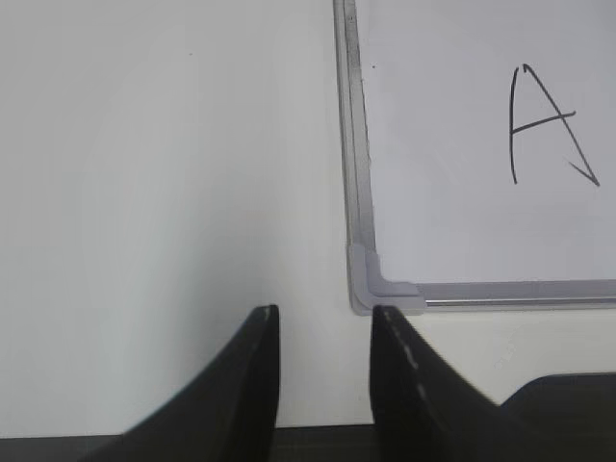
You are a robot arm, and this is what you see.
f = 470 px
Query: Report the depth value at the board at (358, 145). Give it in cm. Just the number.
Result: 37.6
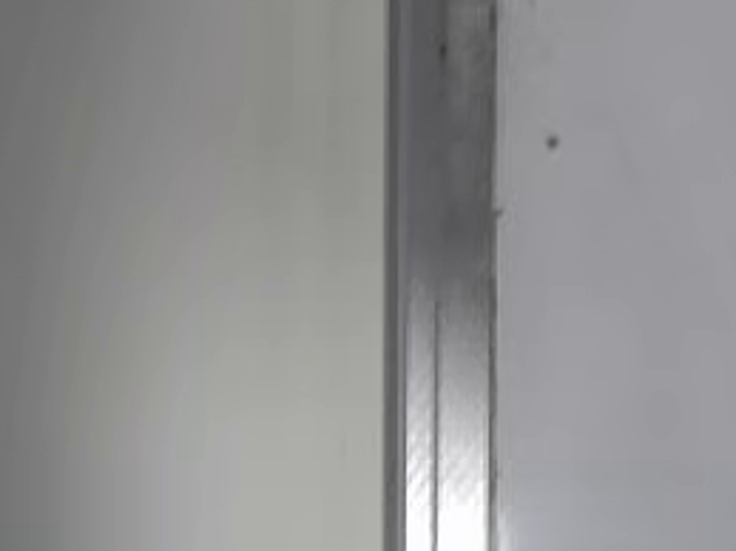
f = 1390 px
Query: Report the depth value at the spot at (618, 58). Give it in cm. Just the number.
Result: 27.2
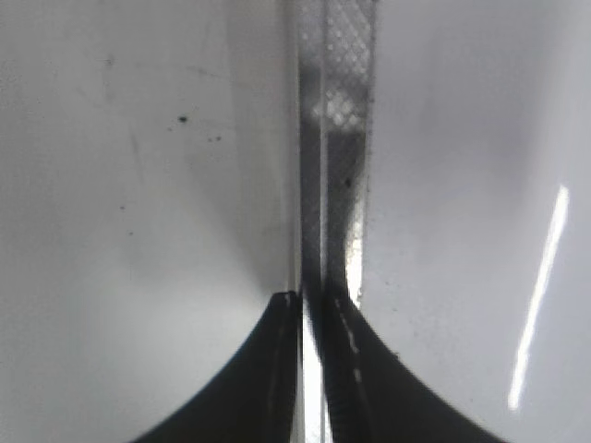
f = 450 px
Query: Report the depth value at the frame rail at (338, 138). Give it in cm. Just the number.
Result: 10.2
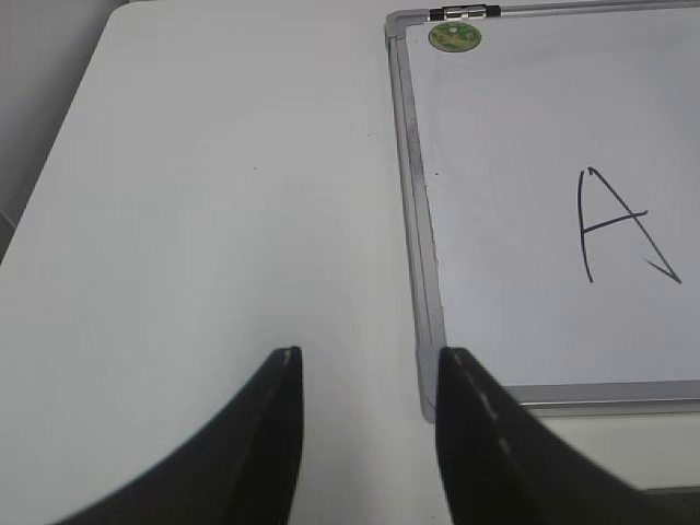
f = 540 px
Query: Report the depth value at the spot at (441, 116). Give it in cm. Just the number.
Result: 50.8
